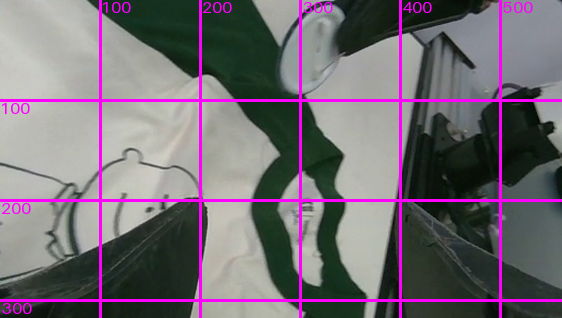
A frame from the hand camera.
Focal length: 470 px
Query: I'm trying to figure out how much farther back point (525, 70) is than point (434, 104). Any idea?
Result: ~12.1cm.
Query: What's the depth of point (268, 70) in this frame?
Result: ~47.7cm.
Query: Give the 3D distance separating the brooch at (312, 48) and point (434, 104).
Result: ~51.3cm.
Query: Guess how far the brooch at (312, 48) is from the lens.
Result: ~20.4cm.
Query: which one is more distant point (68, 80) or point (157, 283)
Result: Point (68, 80).
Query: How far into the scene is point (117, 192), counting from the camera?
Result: ~33.0cm.
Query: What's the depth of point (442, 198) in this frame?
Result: ~57.4cm.
